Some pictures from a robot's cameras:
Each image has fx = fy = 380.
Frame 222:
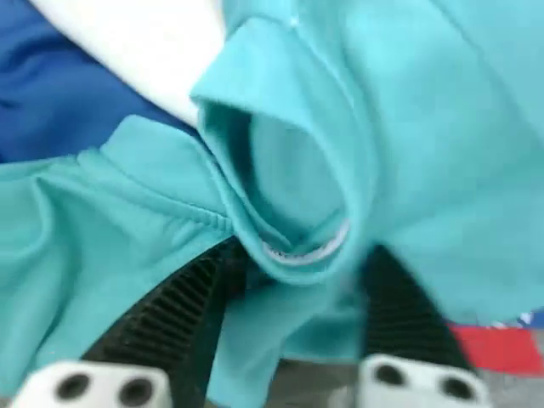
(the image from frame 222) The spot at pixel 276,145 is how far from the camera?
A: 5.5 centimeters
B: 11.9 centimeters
B
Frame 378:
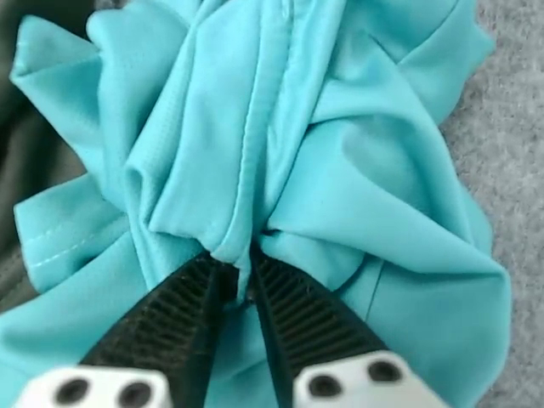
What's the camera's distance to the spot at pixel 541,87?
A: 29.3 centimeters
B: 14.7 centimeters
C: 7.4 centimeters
B
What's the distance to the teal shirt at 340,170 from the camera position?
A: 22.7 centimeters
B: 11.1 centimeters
B
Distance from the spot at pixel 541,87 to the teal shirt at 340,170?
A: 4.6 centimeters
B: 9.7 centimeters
B
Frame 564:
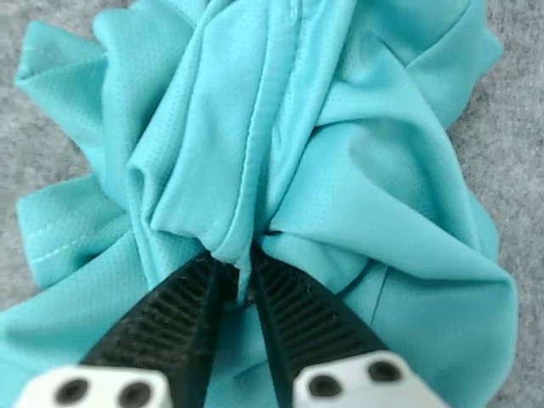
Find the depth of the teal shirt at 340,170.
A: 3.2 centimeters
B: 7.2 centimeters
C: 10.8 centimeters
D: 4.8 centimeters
C
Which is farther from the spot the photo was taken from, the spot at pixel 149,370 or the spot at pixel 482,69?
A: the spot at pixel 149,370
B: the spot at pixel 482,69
B
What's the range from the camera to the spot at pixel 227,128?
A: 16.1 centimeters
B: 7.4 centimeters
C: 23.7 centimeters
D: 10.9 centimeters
D
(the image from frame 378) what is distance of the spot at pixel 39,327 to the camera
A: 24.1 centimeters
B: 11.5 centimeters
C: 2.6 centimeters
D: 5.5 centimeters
B
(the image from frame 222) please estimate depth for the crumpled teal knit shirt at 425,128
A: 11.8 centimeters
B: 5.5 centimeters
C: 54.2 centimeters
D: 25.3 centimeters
A
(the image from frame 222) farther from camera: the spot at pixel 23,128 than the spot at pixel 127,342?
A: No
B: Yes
B
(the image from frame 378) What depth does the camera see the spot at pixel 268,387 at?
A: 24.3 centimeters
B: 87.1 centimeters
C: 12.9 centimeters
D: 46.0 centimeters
C
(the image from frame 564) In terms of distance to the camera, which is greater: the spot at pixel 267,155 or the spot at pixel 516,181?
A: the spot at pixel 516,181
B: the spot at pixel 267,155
A
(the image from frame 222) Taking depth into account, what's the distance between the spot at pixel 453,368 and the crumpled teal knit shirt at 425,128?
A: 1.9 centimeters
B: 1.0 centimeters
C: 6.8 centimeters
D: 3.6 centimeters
C
